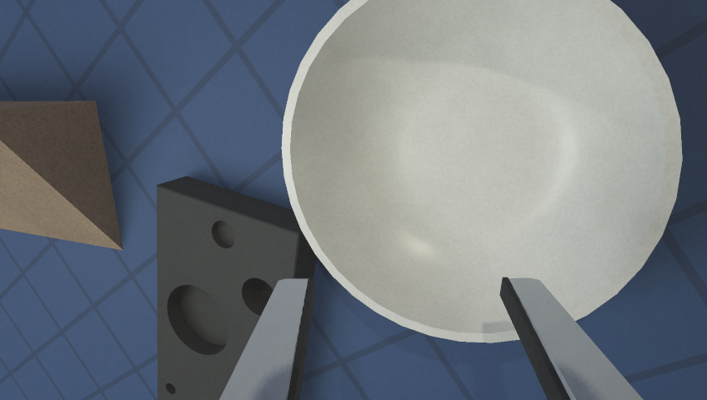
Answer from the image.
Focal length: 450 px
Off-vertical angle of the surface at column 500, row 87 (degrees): 90
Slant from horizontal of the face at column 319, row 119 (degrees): 58
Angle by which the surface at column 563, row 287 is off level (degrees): 58
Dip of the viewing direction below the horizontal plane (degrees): 61
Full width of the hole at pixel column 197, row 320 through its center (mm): 33
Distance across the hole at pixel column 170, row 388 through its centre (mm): 6
